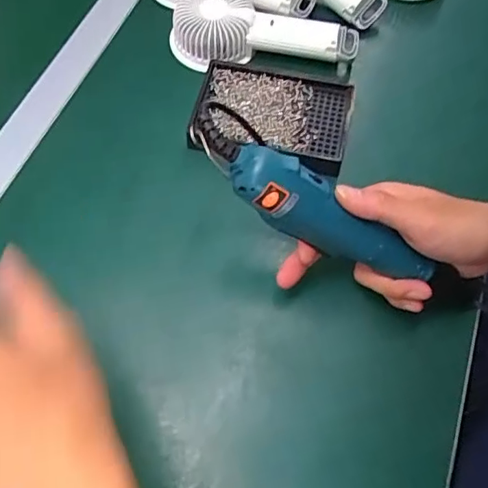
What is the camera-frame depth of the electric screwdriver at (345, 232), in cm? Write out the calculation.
Opposite edges: (237, 147), (442, 290)
True size across the view ≈ 16.6 cm
Size in pixels = √((442 - 237)² + (290 - 147)²) = 250 px
Focal length ≈ 520 px
Depth = focal length · true size / size in pixels = 520 · 16.6 / 250 = 34.5 cm
